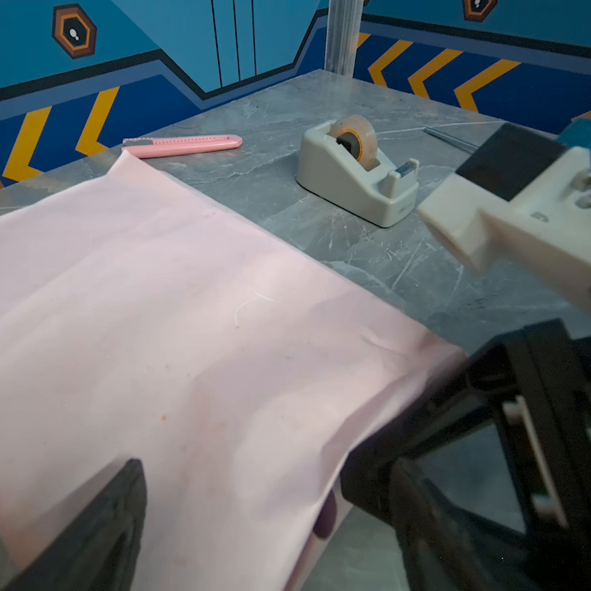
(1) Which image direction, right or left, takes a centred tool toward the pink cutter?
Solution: left
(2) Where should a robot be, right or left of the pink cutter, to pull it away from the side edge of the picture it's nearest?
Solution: right
